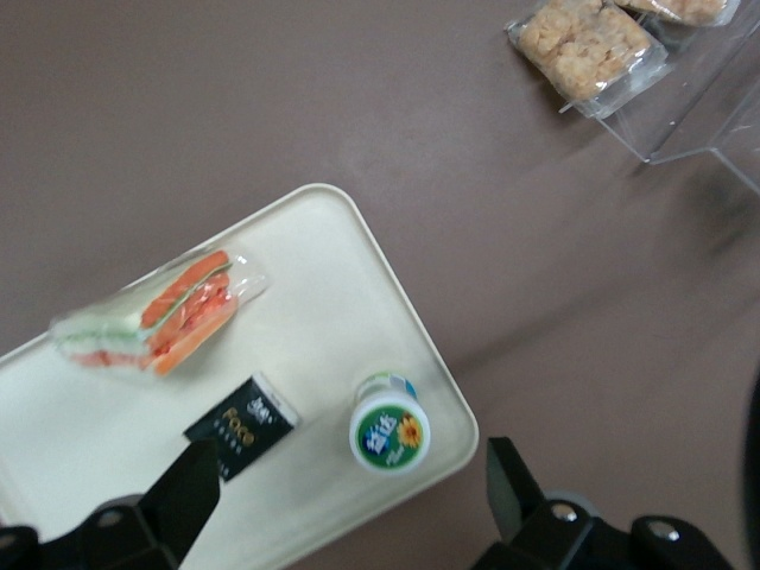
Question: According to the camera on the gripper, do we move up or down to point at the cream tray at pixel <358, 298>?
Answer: Direction: up.

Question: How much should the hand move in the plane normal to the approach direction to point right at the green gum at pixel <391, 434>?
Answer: Shift 13 mm right and 64 mm down.

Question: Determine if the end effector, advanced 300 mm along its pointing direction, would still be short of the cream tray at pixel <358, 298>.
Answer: nope

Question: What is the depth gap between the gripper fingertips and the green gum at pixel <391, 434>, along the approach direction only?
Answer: Approximately 142 mm.

